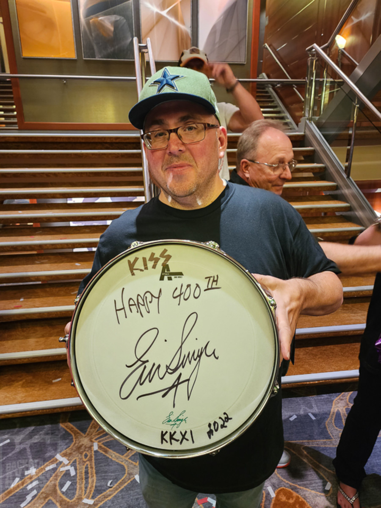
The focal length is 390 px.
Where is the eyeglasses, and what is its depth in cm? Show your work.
Pixel: (180, 132)
Edges: (144, 141), (219, 126)
Apparent size = sqrt((219 - 144)^2 + (141 - 126)^2) = 76 px
Physical size: about 14.9 cm
Depth = focal length * physical size / apparent size = 390 * 14.9 / 76 = 76.5 cm
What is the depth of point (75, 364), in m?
0.644
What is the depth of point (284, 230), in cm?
82.2
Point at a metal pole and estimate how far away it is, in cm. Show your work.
Pixel: (139, 86)
Edges: (136, 37), (148, 200)
Apparent size = sqrt((148 - 136)^2 + (200 - 37)^2) = 163 px
Physical size: about 81.1 cm
Depth = focal length * physical size / apparent size = 390 * 81.1 / 163 = 194.0 cm
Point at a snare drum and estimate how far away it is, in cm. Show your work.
Pixel: (175, 348)
Edges: (158, 241), (190, 456)
Apparent size = sqrt((190 - 158)^2 + (456 - 241)^2) = 217 px
Physical size: about 35.5 cm
Depth = focal length * physical size / apparent size = 390 * 35.5 / 217 = 63.8 cm
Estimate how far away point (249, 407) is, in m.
0.639
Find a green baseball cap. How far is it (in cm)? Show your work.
Pixel: (173, 91)
Edges: (129, 111), (210, 83)
Apparent size = sqrt((210 - 129)^2 + (111 - 83)^2) = 86 px
Physical size: about 15.9 cm
Depth = focal length * physical size / apparent size = 390 * 15.9 / 86 = 72.1 cm
